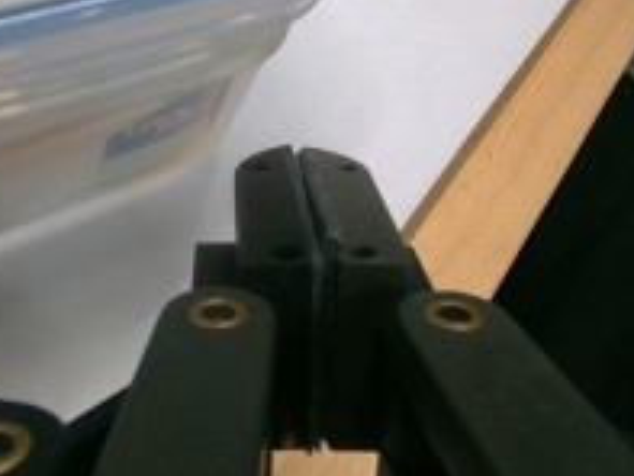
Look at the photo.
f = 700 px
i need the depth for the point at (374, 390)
8.8 centimetres.
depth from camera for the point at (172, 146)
14.8 centimetres.
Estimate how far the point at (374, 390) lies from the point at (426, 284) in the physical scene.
1.5 centimetres.
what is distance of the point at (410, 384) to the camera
7.5 centimetres.
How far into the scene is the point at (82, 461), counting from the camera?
6.4 centimetres.
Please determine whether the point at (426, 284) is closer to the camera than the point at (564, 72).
Yes.
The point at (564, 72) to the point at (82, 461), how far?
22.0 centimetres.
